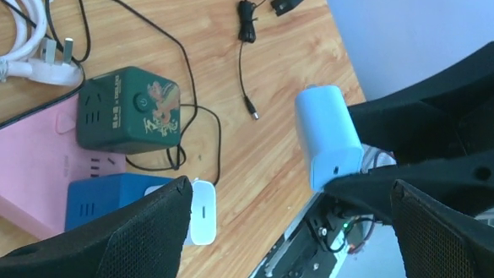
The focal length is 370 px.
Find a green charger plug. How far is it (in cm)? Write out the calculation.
Location: (127, 104)
Endpoints: (78, 110), (179, 110)
Size in the image = 179 - 78 = 101 px
Actual size ≈ 7.5 cm
Distance from the camera = focal length × actual size / size in the image = 370 × 7.5 / 101 = 27.5 cm
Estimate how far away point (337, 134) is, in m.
0.18
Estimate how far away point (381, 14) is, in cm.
75.2
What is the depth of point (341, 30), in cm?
80.5
